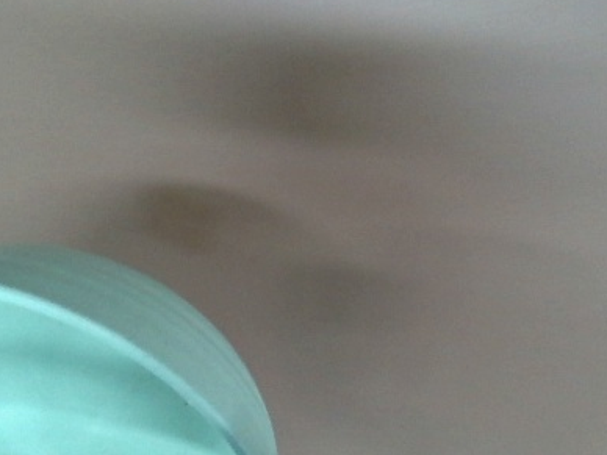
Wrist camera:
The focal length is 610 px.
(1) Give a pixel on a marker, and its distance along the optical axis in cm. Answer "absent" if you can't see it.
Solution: absent
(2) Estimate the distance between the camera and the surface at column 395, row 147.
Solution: 24.4 cm.
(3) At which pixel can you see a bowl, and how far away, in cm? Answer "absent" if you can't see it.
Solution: column 35, row 429, 18.2 cm
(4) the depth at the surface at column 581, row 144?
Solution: 23.5 cm.
